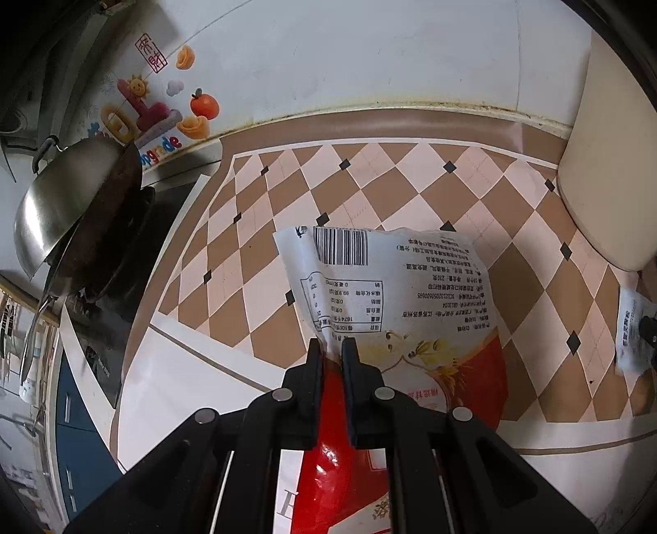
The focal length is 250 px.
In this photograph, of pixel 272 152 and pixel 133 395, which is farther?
pixel 272 152

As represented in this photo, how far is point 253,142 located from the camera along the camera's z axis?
1.160ft

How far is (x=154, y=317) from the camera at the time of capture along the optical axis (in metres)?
0.272

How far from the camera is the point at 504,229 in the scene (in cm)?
18.3

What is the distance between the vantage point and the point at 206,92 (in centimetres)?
28.1

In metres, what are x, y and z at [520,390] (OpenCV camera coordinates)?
(0.132, 0.077, 0.128)

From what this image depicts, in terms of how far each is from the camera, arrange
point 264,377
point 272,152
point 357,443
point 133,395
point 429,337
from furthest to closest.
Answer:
point 272,152 → point 133,395 → point 264,377 → point 429,337 → point 357,443

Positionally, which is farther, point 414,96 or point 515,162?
point 414,96

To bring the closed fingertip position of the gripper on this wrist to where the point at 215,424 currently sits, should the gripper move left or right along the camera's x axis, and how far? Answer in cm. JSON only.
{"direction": "left", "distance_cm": 3.5}

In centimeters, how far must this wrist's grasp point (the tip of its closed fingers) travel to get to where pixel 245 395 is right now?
11.3

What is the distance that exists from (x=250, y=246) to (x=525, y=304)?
0.882 feet

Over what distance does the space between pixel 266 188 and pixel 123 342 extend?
31.6 centimetres

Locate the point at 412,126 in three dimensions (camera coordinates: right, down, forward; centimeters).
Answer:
(10.0, -19.0, 26.2)

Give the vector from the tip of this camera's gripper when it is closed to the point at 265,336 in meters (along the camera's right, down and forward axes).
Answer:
(-0.057, 0.014, 0.080)

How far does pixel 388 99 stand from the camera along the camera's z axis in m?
0.253

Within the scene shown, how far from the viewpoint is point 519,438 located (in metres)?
0.112

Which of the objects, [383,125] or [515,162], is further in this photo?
[383,125]

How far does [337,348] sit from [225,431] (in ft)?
0.213

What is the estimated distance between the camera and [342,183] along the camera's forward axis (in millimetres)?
265

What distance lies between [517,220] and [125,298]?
539 mm

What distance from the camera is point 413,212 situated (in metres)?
0.220

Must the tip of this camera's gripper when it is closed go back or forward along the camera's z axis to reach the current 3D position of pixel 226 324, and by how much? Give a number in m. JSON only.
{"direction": "forward", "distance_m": 0.098}

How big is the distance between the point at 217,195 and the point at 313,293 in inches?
12.12

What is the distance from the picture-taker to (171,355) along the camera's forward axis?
234mm

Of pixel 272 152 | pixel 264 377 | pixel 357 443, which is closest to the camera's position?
pixel 357 443

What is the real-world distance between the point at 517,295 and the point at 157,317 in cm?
38.9

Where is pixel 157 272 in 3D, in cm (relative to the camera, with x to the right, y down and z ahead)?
(-25.6, -0.9, 30.8)
